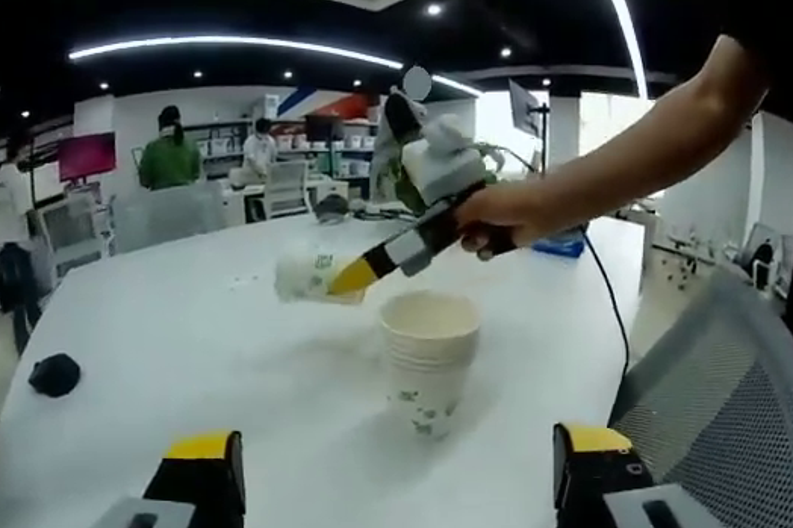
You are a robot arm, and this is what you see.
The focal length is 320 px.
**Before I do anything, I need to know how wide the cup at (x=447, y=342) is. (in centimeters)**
about 5.7 centimeters

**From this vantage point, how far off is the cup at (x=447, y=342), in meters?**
about 0.195 meters

